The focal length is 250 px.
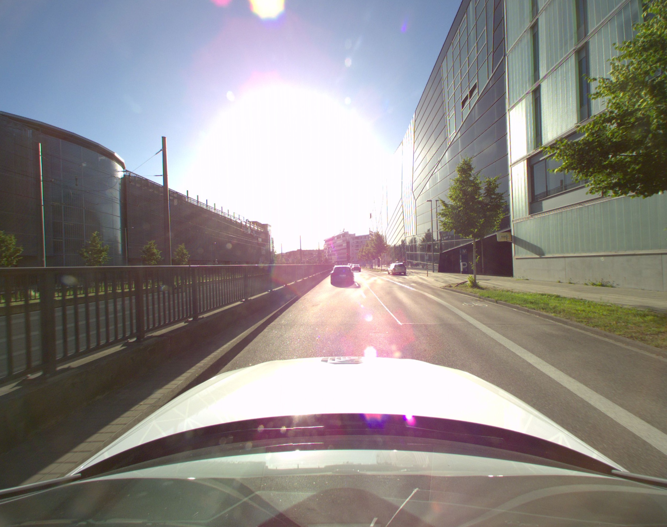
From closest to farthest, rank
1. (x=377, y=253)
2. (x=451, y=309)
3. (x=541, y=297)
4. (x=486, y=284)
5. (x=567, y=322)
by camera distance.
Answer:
(x=567, y=322) → (x=451, y=309) → (x=541, y=297) → (x=486, y=284) → (x=377, y=253)

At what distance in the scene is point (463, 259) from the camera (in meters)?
24.2

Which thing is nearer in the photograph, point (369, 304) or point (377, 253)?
point (369, 304)

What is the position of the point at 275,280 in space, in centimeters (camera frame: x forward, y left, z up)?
(1008, 254, -72)

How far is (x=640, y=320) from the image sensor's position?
223 inches

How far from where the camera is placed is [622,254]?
32.8ft

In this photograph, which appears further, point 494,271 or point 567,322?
point 494,271

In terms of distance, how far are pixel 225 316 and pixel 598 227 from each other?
49.8ft

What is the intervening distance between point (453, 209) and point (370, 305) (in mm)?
7544

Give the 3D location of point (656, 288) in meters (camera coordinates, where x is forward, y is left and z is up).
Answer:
(8.92, -11.38, -0.93)

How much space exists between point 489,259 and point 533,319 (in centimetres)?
2015

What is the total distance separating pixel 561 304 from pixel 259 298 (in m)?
9.21

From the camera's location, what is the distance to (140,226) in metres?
58.5

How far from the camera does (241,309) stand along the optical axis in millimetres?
6241

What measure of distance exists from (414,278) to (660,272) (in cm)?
1397

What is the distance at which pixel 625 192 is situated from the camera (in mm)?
5253

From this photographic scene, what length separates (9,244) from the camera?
26.1 meters

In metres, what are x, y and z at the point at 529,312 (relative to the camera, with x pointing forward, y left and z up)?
(7.28, -5.58, -1.46)

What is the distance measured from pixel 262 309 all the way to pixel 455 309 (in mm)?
6040

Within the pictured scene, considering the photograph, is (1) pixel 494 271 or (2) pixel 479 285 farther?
(1) pixel 494 271

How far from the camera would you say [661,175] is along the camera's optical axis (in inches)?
192

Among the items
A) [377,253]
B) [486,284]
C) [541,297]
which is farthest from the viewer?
[377,253]

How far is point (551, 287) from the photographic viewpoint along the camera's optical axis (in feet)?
36.6
